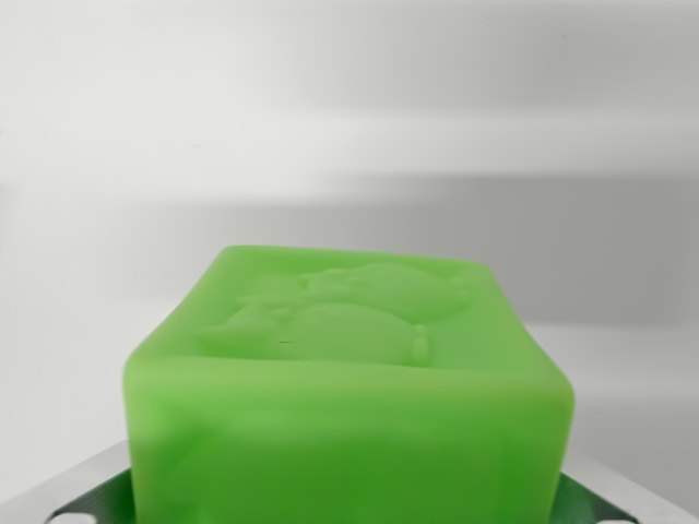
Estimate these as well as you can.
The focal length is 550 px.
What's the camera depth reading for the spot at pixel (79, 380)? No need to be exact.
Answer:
Looking through the camera, the spot at pixel (79, 380) is about 9 inches away.
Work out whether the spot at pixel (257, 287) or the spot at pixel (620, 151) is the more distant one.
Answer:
For the spot at pixel (257, 287) versus the spot at pixel (620, 151), the deeper object is the spot at pixel (620, 151).
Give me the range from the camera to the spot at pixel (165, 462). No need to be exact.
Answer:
Judging by eye, the spot at pixel (165, 462) is 3 inches from the camera.
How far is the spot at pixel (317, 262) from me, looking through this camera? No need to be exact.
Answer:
The spot at pixel (317, 262) sits 4 inches from the camera.
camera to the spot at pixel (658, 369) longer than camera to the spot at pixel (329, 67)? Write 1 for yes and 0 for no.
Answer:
1
